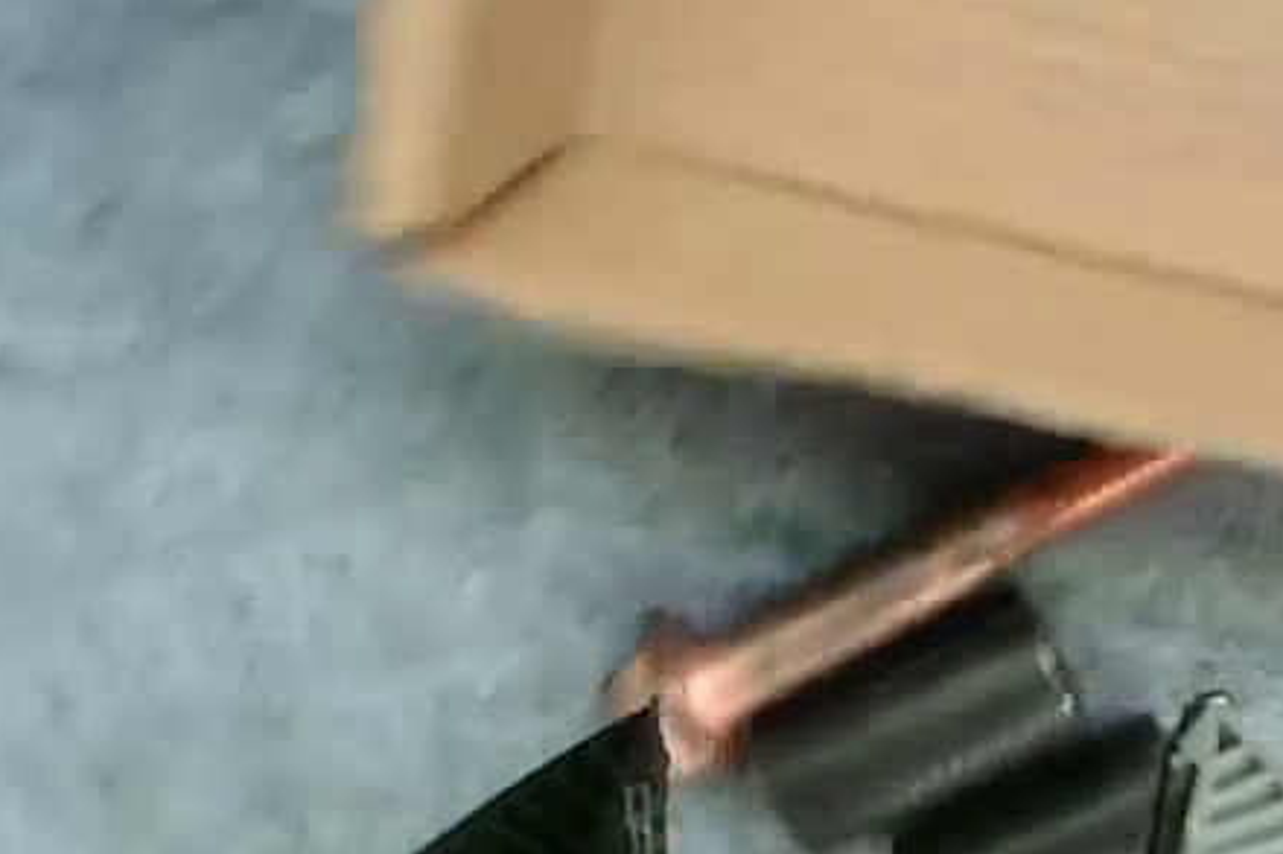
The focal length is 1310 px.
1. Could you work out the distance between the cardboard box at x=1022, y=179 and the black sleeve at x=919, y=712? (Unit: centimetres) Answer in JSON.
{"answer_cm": 5.6}
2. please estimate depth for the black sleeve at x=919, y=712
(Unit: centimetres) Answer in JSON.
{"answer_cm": 14.1}
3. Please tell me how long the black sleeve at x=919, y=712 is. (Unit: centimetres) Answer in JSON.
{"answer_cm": 3.6}
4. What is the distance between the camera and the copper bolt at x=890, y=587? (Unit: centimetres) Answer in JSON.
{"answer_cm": 14.2}
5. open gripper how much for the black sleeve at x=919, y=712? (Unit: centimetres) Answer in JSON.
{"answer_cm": 1.7}
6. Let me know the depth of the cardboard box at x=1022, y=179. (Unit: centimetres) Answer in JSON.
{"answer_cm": 12.9}
